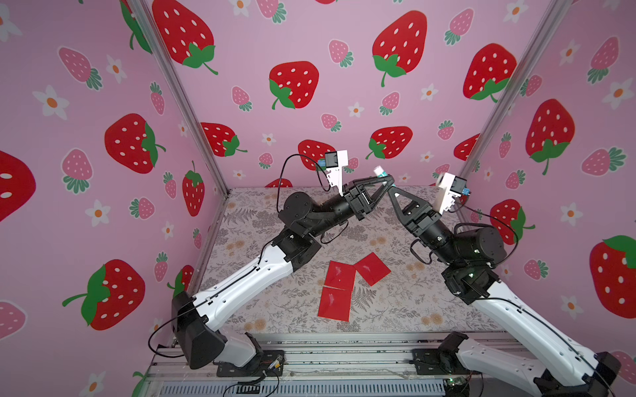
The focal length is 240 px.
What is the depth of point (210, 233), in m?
1.129
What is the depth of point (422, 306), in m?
0.872
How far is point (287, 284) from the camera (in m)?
0.924
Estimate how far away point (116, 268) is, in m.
0.635
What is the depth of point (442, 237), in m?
0.489
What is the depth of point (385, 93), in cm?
91.0
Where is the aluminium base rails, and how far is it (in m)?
(321, 365), 0.764 m
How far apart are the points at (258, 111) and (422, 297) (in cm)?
95.4
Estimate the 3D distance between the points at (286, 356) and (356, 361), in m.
0.227
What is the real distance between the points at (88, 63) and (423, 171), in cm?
120.5
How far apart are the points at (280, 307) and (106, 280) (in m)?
0.495
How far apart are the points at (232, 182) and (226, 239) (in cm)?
33.2
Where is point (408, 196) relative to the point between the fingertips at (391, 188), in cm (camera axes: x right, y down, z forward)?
3.1, 1.9, -1.7
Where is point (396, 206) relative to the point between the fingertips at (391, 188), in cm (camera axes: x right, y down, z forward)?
0.8, 3.8, -1.2
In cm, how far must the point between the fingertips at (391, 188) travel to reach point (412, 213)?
6.8
